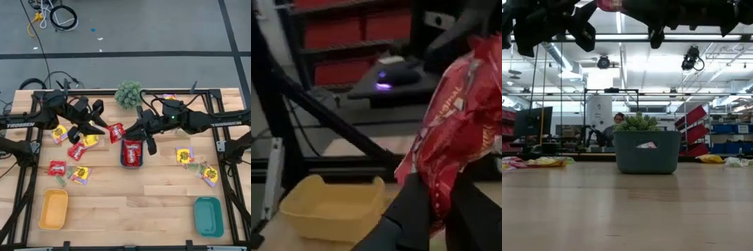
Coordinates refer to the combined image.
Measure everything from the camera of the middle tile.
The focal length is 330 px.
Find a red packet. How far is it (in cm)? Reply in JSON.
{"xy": [437, 189], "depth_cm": 9.3}
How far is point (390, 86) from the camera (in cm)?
91.3
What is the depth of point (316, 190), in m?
0.571
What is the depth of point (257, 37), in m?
0.547
